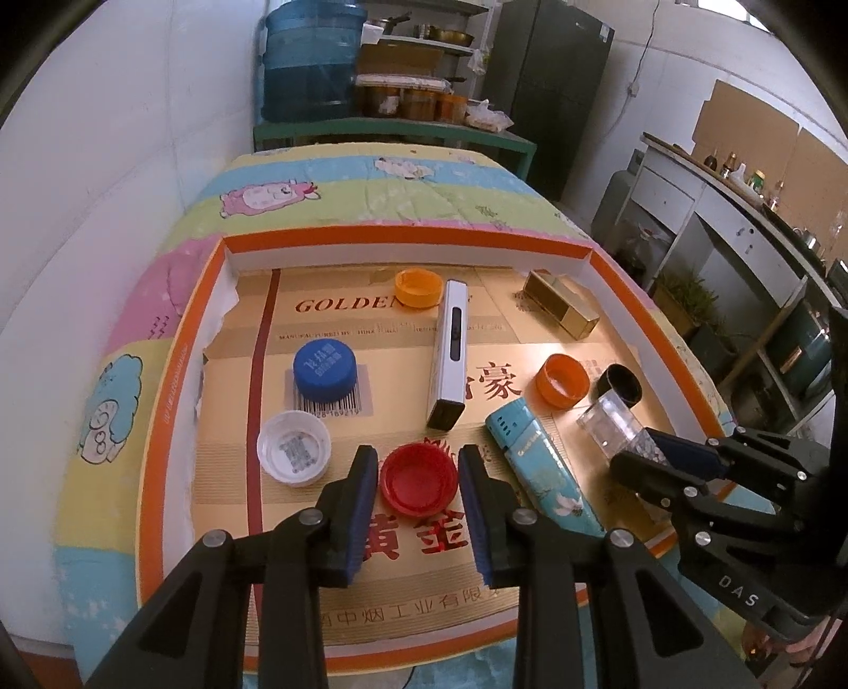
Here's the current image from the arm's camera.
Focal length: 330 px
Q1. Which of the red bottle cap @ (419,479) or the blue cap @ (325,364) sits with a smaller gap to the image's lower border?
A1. the red bottle cap

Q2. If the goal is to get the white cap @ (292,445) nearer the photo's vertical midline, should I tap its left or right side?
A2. left

